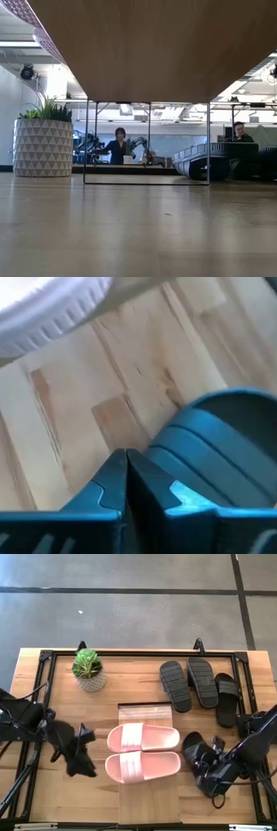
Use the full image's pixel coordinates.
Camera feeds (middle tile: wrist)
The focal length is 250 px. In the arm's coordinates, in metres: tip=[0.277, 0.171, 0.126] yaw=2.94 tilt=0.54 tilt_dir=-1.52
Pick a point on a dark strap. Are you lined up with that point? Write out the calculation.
Dark strap: at (229, 450)
Spot straight below the gripper: (136, 457)
Gap right in the picture ≈ 0.069 m
Gap up in the picture ≈ 0.006 m
Picture right, in the arm's axes = (cos(yaw), sin(yaw)) = (cos(2.94), sin(2.94)) = (-0.980, 0.200)
Picture up, in the arm's axes = (-sin(yaw), cos(yaw)) = (-0.200, -0.980)
Move = gap right * picture right + gap up * picture up = 0.069 * (-0.980, 0.200) + 0.006 * (-0.200, -0.980) = (-0.069, 0.008) m
Goal = tip + move = (0.277, 0.171) + (-0.069, 0.008) = (0.208, 0.179) m
Length of the move = sqrt((-0.069)^2 + 0.008^2) = 0.069 m
Lined up (within 0.02 m)? 0.069 >= 0.02, so no
